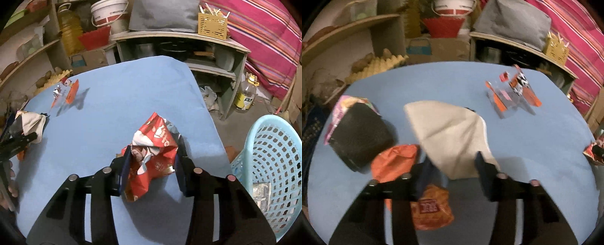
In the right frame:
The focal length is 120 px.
**Question:** What does the grey cloth @ <447, 131> measure across?
(1) 12.3 cm (2) 6.7 cm
**Answer:** 2

**Question:** Looking at this photo, what's the depth of the grey cloth @ <447, 131>?
(1) 28.0 cm (2) 17.1 cm (3) 10.4 cm
**Answer:** 3

**Question:** Checking: how far is the orange packet @ <432, 209> from my camera right now?
(1) 17.1 cm (2) 4.1 cm (3) 8.4 cm (4) 34.8 cm
**Answer:** 3

